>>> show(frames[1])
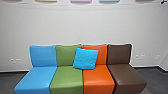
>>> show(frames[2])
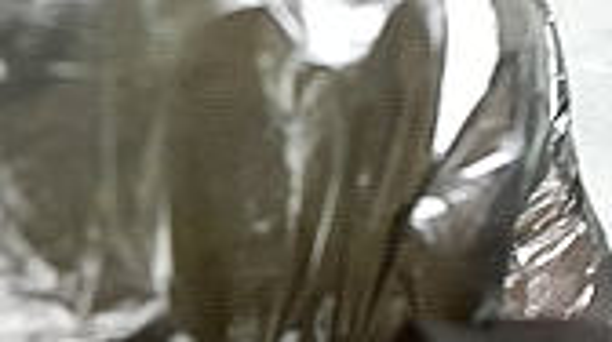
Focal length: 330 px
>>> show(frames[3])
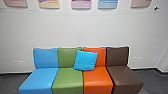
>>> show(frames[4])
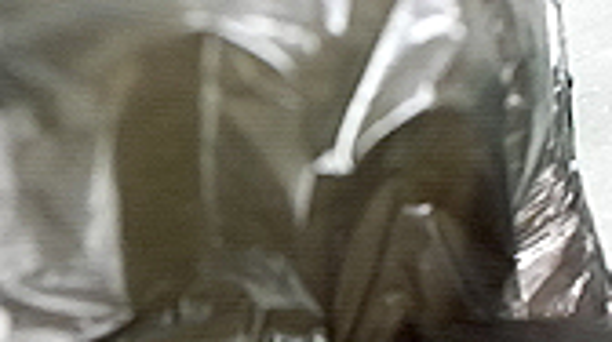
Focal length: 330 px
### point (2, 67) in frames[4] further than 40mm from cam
Yes.

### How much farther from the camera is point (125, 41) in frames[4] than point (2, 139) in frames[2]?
24mm.

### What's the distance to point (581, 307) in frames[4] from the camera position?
Around 143mm.

